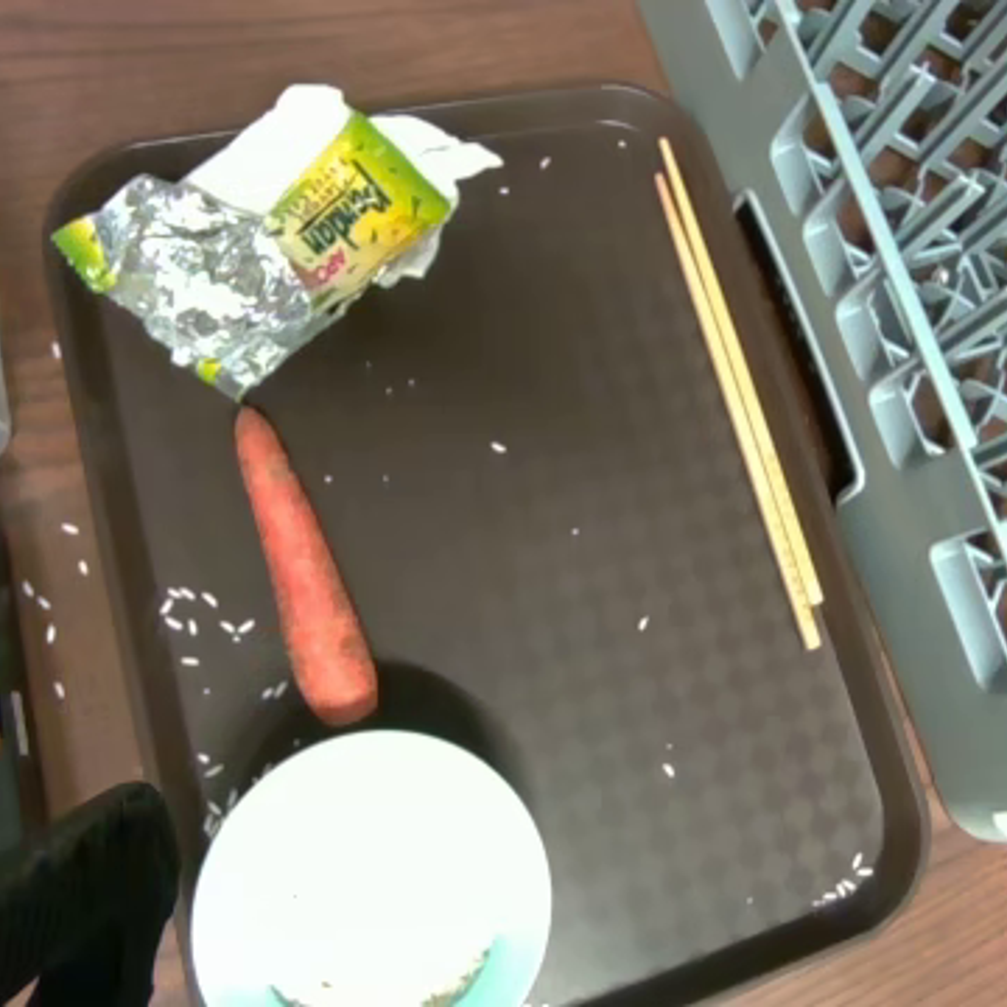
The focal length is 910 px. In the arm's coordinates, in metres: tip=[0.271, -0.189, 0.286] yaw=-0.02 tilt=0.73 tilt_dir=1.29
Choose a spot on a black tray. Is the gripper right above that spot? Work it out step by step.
Black tray: pixel (510, 555)
Spot straight below the gripper: (449, 759)
Error right in the image: about 0.025 m
Error up in the image: about 0.084 m
Image right, in the arm's axes = (cos(yaw), sin(yaw)) = (cos(-0.02), sin(-0.02)) = (1.000, -0.020)
Image up, in the arm's axes = (-sin(yaw), cos(yaw)) = (0.020, 1.000)
Move = error right * image right + error up * image up = 0.025 * (1.000, -0.020) + 0.084 * (0.020, 1.000) = (0.027, 0.084) m
Target = tip + move = (0.271, -0.189) + (0.027, 0.084) = (0.298, -0.105) m
Distance to move = sqrt(0.027^2 + 0.084^2) = 0.088 m
Lined up (within 0.02 m)? 0.088 >= 0.02, so no
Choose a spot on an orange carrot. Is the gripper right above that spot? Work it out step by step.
Orange carrot: pixel (325, 641)
Spot straight below the gripper: (449, 759)
Error right in the image: about -0.047 m
Error up in the image: about 0.042 m
Image right, in the arm's axes = (cos(yaw), sin(yaw)) = (cos(-0.02), sin(-0.02)) = (1.000, -0.020)
Image up, in the arm's axes = (-sin(yaw), cos(yaw)) = (0.020, 1.000)
Move = error right * image right + error up * image up = -0.047 * (1.000, -0.020) + 0.042 * (0.020, 1.000) = (-0.046, 0.043) m
Target = tip + move = (0.271, -0.189) + (-0.046, 0.043) = (0.225, -0.146) m
Distance to move = sqrt((-0.046)^2 + 0.043^2) = 0.063 m
Lined up (within 0.02 m)? 0.063 >= 0.02, so no
